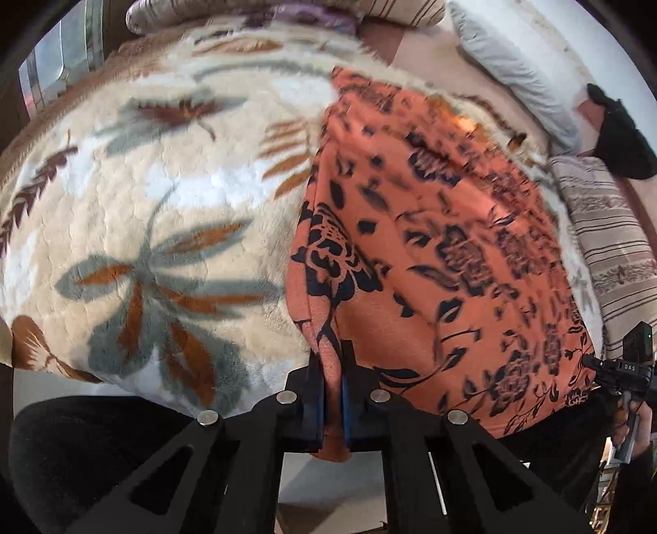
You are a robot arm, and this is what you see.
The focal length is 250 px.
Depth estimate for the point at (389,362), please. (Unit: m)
about 0.124 m
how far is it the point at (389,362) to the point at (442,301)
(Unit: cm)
about 6.1 cm
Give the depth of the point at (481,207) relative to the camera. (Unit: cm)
about 23.0 cm
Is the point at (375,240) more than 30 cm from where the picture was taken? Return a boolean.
false
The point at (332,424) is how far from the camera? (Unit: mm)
about 86 mm
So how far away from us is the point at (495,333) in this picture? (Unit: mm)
about 164 mm
